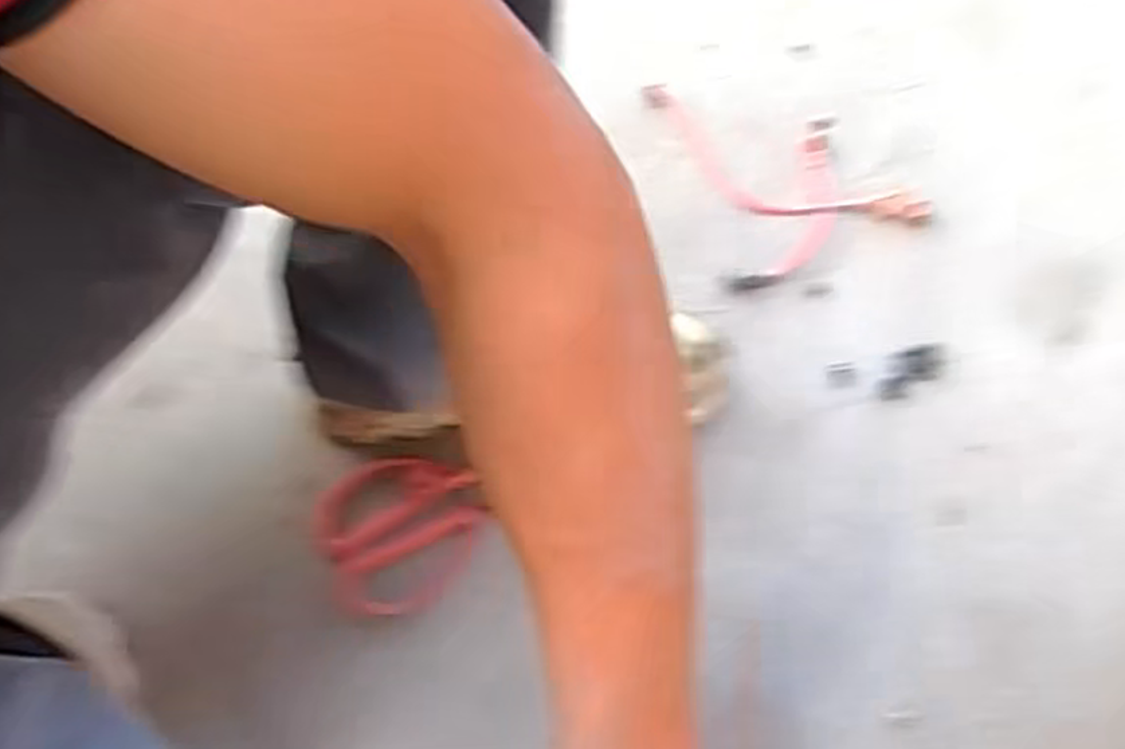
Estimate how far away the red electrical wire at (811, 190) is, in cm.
75.9
